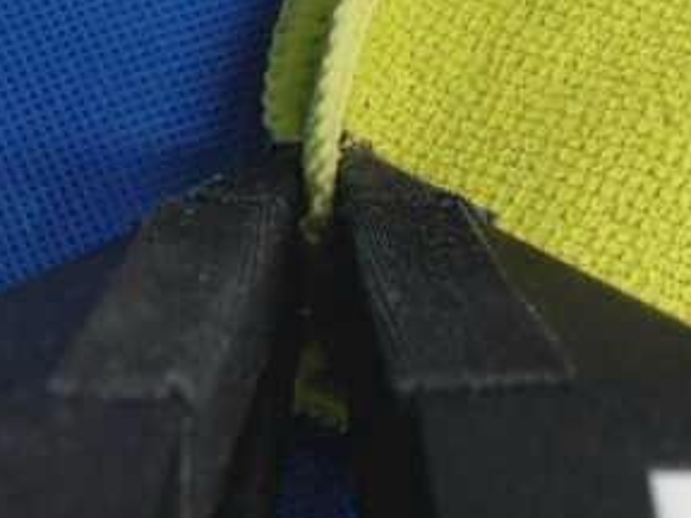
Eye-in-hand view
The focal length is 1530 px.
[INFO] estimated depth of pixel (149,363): 0.085 meters
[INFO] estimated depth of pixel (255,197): 0.124 meters
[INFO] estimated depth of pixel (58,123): 0.140 meters
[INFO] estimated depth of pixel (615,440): 0.077 meters
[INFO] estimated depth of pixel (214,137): 0.155 meters
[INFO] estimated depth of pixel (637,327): 0.091 meters
